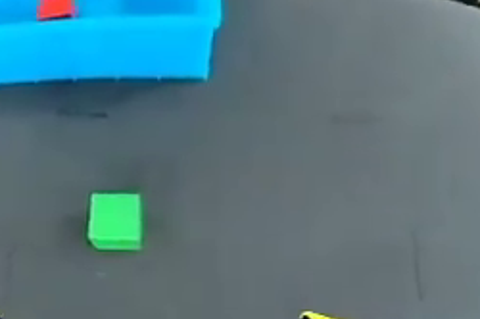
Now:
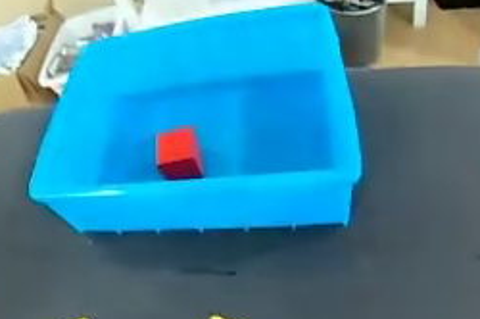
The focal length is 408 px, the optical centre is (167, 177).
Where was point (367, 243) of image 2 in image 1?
[225, 94]
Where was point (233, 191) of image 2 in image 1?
[108, 30]
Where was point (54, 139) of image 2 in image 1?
out of view
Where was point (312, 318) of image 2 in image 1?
[175, 153]
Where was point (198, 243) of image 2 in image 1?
[71, 90]
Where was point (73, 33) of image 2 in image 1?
out of view
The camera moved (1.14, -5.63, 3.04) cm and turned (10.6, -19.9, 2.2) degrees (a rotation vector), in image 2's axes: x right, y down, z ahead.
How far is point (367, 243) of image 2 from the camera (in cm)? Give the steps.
Same point in image 1: (225, 94)
Lens distortion: too large to triangulate
Estimated depth ≈ 24.8 cm
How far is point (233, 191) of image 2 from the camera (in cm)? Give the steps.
Same point in image 1: (108, 30)
Lens distortion: too large to triangulate
Estimated depth ≈ 23.5 cm
